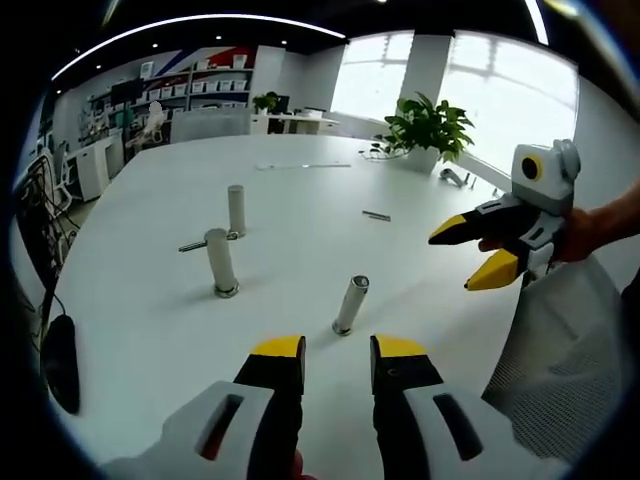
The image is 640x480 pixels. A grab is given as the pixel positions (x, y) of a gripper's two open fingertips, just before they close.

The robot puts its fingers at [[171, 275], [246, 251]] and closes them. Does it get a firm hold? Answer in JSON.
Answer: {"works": true}

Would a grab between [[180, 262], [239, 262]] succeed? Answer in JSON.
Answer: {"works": true}

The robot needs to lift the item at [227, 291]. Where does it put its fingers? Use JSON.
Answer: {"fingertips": [[184, 275], [234, 252]]}

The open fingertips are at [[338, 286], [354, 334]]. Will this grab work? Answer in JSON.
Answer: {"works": true}

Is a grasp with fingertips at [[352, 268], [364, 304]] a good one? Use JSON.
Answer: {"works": false, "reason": "finger_hits_object"}

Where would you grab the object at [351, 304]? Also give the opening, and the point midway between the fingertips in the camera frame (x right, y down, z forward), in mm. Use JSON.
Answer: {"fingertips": [[325, 292], [375, 323]], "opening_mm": 47, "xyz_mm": [12, 49, 159]}

